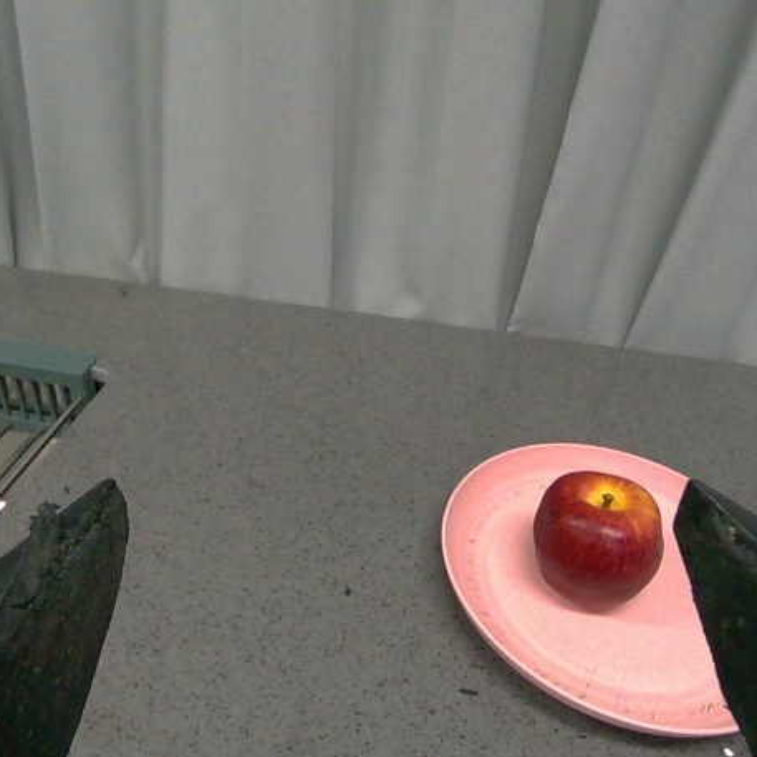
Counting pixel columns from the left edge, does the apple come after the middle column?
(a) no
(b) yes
b
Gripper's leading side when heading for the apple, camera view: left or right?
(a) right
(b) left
a
